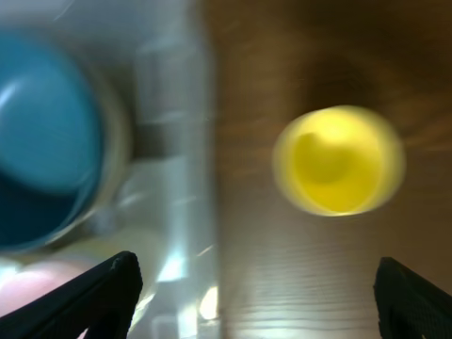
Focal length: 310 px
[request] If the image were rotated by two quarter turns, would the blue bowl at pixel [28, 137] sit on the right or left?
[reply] right
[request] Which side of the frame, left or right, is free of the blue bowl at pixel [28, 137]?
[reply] right
